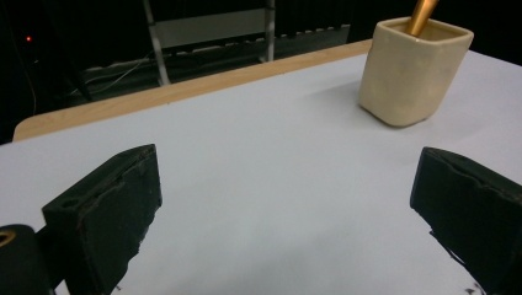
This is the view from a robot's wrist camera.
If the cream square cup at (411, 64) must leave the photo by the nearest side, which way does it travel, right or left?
right
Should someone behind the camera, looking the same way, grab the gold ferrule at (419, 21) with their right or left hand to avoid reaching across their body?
right
